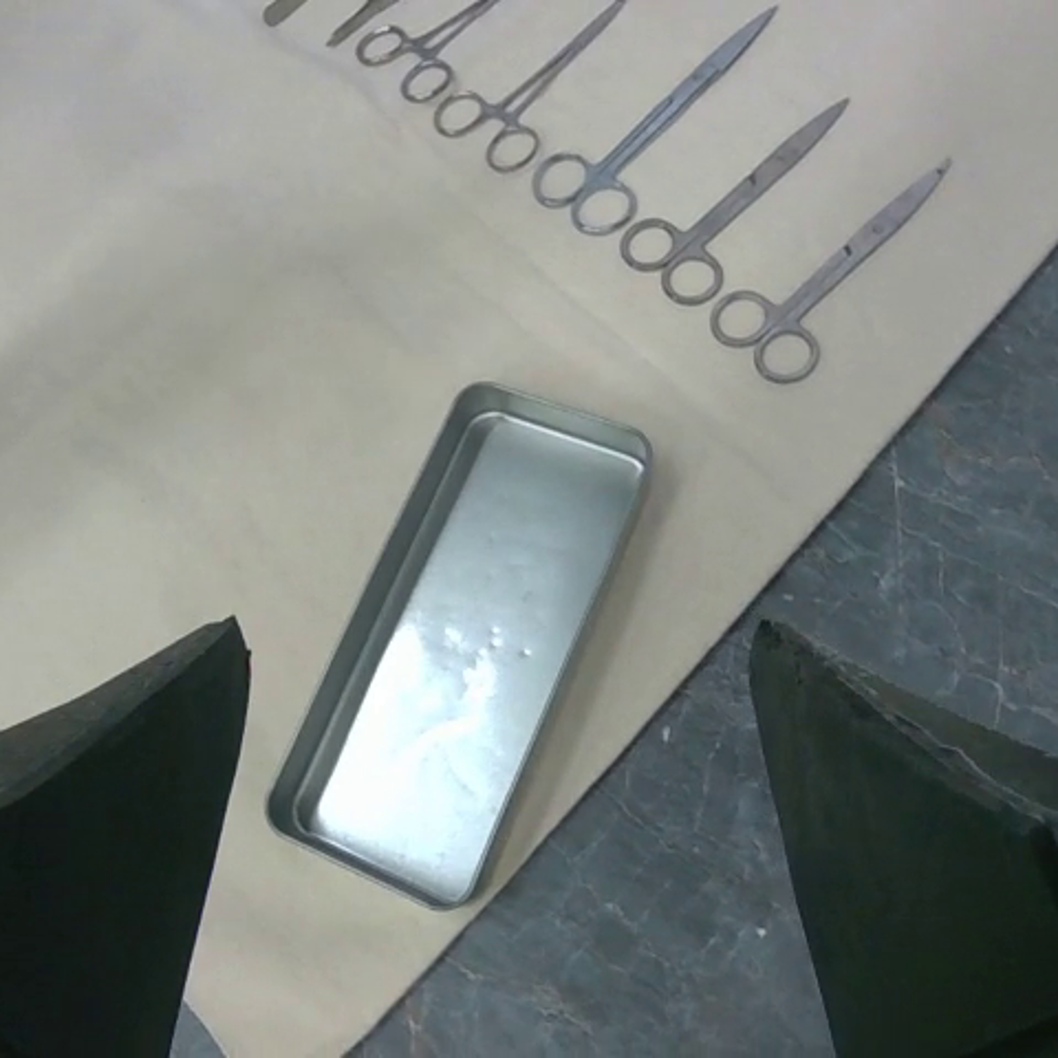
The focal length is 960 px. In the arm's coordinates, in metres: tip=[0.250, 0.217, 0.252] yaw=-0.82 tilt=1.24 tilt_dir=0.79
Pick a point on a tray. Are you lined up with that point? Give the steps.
Tray: pixel (455, 651)
Where the gripper would land if lowered straight down: (581, 785)
Error right in the image ≈ -0.051 m
Error up in the image ≈ 0.055 m
Image right, in the arm's axes = (cos(yaw), sin(yaw)) = (cos(-0.82), sin(-0.82)) = (0.682, -0.731)
Image up, in the arm's axes = (-sin(yaw), cos(yaw)) = (0.731, 0.682)
Move = error right × image right + error up × image up = -0.051 × (0.682, -0.731) + 0.055 × (0.731, 0.682) = (0.005, 0.075) m
Target = tip + move = (0.250, 0.217) + (0.005, 0.075) = (0.255, 0.292) m
Distance to move = √(0.005² + 0.075²) = 0.075 m
Lined up (within 0.02 m)? 0.075 ≥ 0.02, so no
